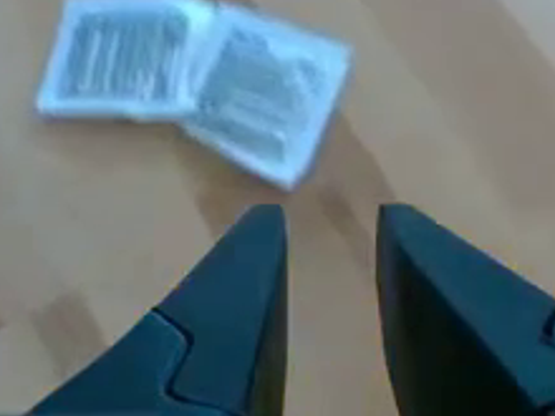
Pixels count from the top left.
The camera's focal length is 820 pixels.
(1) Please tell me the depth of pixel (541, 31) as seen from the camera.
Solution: 29.0 centimeters.
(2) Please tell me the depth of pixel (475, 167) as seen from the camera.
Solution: 27.5 centimeters.
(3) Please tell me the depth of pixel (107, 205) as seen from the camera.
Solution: 27.3 centimeters.
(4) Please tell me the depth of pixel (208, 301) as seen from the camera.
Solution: 7.9 centimeters.
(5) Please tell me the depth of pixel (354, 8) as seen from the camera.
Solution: 29.3 centimeters.
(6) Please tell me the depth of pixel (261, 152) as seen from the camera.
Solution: 27.4 centimeters.
